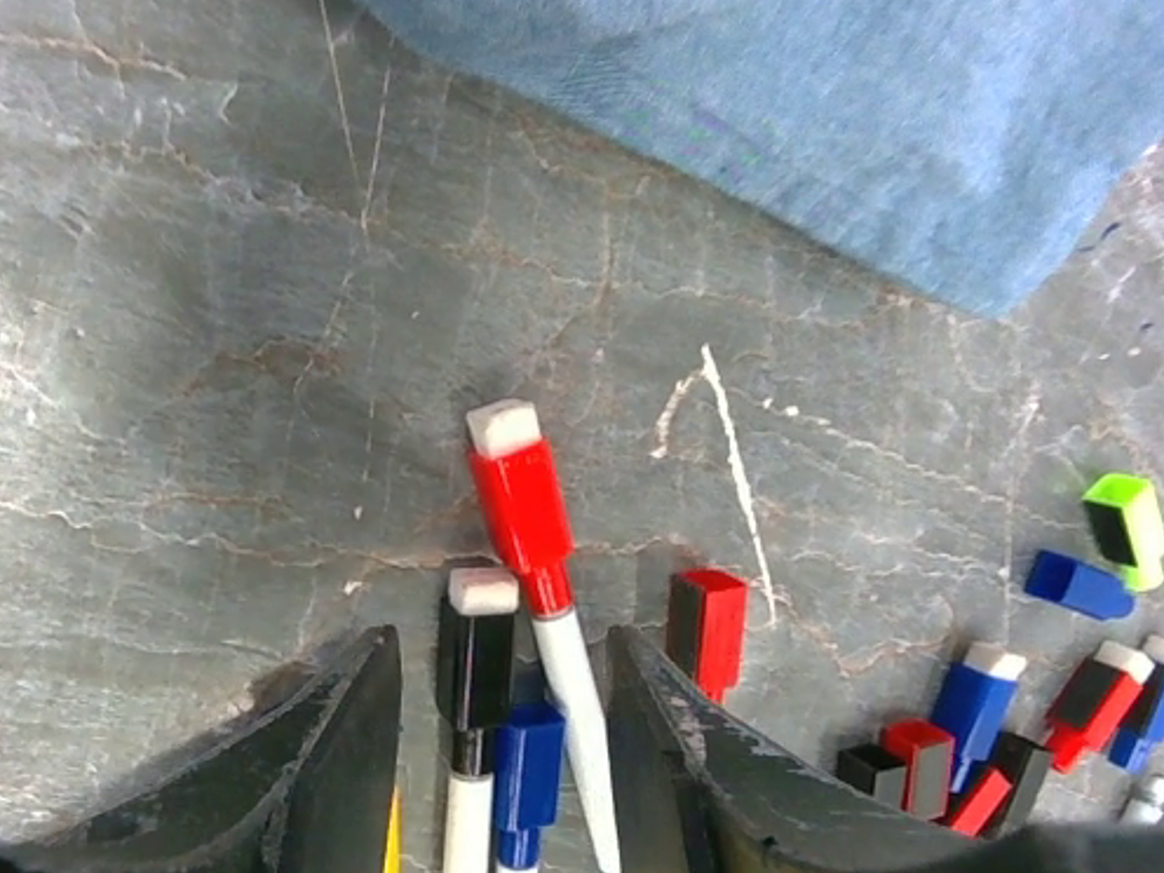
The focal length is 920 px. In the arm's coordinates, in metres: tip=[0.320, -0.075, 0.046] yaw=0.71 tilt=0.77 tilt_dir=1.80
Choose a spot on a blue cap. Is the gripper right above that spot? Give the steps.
Blue cap: pixel (529, 742)
Going straight down, the gripper lands at: (452, 610)
Gap right in the picture ≈ 0.015 m
Gap up in the picture ≈ -0.030 m
Picture right, in the arm's axes = (cos(yaw), sin(yaw)) = (cos(0.71), sin(0.71)) = (0.758, 0.652)
Picture up, in the arm's axes = (-sin(yaw), cos(yaw)) = (-0.652, 0.758)
Move = gap right × picture right + gap up × picture up = 0.015 × (0.758, 0.652) + (-0.030) × (-0.652, 0.758) = (0.031, -0.013) m
Goal = tip + move = (0.320, -0.075) + (0.031, -0.013) = (0.351, -0.088) m
Distance to move = √(0.031² + (-0.013)²) = 0.034 m
Lined up (within 0.02 m)? 0.034 ≥ 0.02, so no
